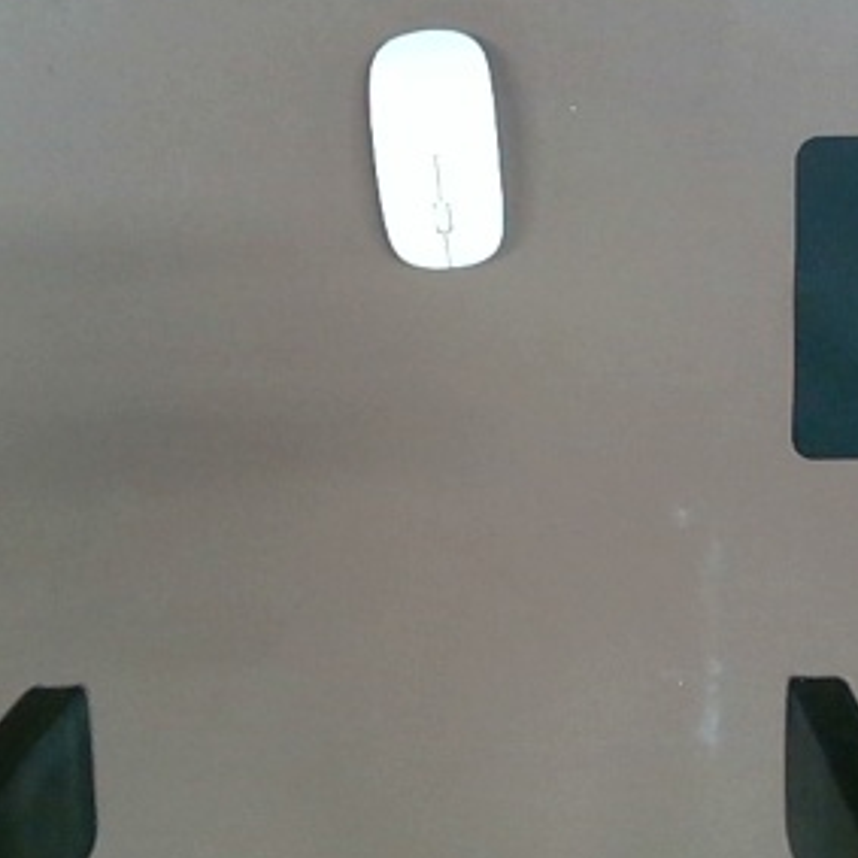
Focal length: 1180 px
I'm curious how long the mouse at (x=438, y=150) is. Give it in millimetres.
113 mm
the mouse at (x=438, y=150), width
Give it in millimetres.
58 mm
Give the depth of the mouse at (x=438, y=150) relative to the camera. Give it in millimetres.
549 mm
